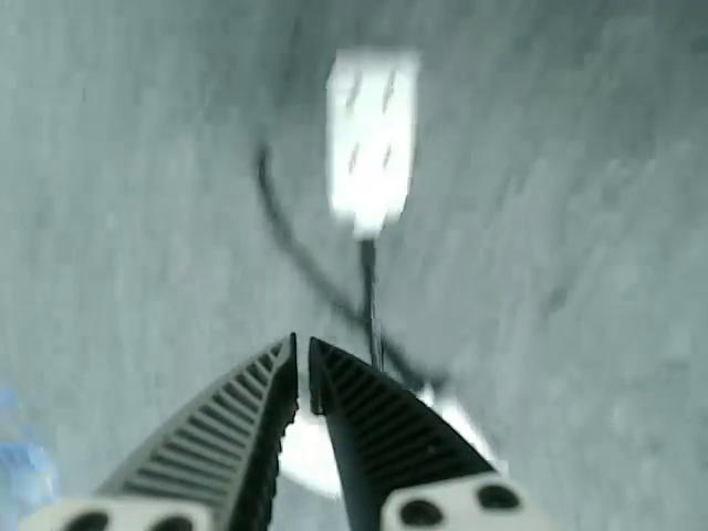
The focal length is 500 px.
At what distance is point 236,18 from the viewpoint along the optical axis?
0.19 metres

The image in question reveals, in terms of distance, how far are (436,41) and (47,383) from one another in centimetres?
24.9

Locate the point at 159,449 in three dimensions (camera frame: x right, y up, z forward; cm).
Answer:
(-3.4, -3.2, 8.7)

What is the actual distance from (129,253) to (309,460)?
0.436 feet

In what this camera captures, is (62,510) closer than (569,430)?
Yes

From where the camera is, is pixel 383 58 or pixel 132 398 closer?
pixel 383 58

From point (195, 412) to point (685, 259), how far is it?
0.19 m

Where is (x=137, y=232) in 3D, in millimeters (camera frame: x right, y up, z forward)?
(-96, 16, 225)

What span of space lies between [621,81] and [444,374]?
0.441ft

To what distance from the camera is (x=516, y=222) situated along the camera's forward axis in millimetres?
196

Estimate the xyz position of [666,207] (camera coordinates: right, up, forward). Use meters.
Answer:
(0.118, 0.023, 0.188)

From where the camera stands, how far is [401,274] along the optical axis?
0.21m

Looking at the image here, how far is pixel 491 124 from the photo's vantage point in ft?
0.61

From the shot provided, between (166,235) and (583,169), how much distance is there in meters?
0.17

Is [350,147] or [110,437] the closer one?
[350,147]

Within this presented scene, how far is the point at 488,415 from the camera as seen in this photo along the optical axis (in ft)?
0.76

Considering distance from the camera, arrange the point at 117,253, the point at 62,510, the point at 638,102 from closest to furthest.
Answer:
1. the point at 62,510
2. the point at 638,102
3. the point at 117,253

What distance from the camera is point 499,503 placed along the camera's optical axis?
0.247 ft

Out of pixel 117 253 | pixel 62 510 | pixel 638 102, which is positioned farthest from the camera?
pixel 117 253

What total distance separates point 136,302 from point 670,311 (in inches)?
9.20

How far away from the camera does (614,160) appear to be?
0.602 feet

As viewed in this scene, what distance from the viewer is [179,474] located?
0.08 meters

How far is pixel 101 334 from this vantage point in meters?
0.24
